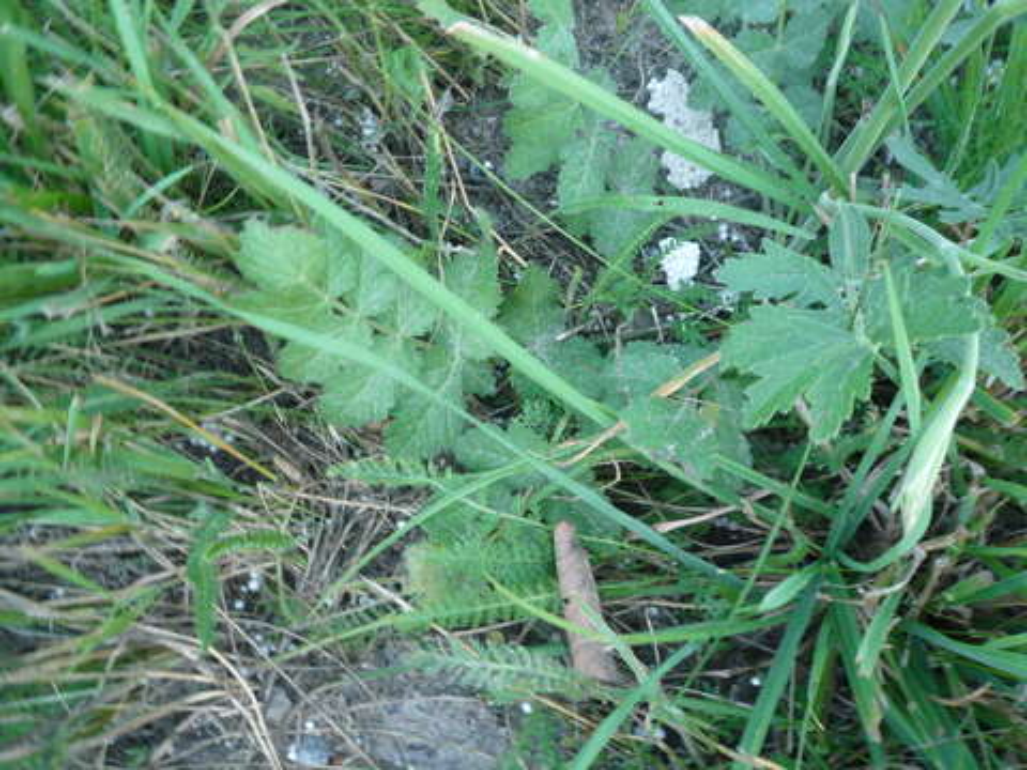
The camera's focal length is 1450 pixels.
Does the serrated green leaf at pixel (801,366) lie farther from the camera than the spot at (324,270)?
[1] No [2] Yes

1

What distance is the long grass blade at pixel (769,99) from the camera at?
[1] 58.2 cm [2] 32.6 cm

1

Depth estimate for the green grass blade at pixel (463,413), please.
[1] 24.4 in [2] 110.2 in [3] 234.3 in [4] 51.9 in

1

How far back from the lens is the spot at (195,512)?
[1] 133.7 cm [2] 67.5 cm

2

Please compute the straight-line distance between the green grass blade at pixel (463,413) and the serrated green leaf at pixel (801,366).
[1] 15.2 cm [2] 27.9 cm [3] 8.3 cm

1

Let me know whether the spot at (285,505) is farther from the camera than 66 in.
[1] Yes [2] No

2

